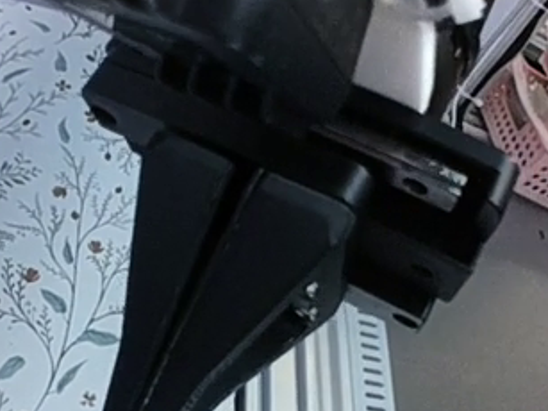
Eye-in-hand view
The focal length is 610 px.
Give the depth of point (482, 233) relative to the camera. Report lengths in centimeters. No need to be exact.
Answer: 13cm
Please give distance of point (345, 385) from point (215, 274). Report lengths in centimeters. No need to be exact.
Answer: 36cm
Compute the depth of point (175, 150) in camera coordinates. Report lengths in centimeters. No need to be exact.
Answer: 13cm
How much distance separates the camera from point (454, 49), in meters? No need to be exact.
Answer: 0.15m
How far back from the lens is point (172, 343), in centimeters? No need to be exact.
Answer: 12cm
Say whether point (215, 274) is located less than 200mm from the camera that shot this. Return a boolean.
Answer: true
